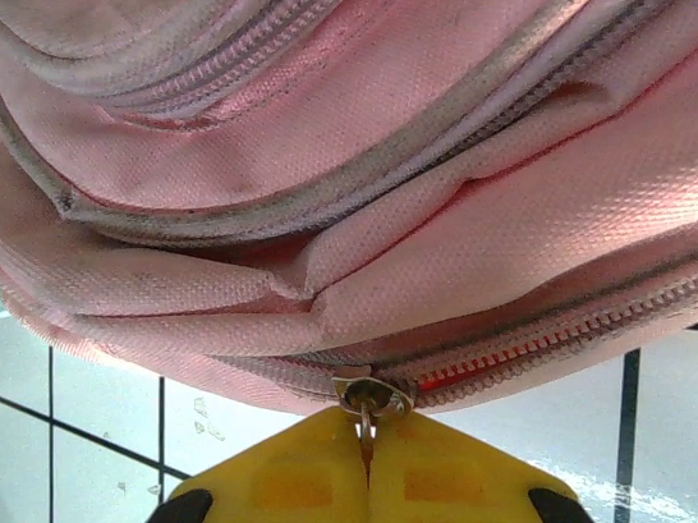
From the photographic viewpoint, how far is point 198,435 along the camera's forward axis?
235mm

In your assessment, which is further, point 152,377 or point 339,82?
point 152,377

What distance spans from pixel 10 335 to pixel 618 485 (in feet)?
1.128

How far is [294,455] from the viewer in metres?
0.073

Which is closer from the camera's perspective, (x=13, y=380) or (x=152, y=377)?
(x=152, y=377)

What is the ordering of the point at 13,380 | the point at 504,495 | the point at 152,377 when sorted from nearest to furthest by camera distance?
the point at 504,495
the point at 152,377
the point at 13,380

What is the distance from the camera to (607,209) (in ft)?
0.227

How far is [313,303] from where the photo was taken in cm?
8.5

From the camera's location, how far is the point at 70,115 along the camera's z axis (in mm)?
96

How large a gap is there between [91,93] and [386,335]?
6.7cm

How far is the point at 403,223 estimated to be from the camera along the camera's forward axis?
0.081 meters

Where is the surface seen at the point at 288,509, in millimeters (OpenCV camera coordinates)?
(-7, 30, 61)

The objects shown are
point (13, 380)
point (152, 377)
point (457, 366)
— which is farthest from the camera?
point (13, 380)

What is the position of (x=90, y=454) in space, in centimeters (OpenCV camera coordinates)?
(-14.4, 10.7, 28.3)

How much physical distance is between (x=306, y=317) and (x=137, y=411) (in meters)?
0.212

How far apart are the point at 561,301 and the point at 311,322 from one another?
1.66 inches

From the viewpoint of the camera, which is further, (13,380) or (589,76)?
(13,380)

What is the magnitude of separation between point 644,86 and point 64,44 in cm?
9.3

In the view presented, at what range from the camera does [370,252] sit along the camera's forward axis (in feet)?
0.272

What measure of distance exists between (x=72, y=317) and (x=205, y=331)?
2.8cm

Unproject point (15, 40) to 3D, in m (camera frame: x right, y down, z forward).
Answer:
(-0.061, -0.040, 0.091)

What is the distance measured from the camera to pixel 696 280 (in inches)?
3.12

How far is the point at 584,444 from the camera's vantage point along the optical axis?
0.149 metres
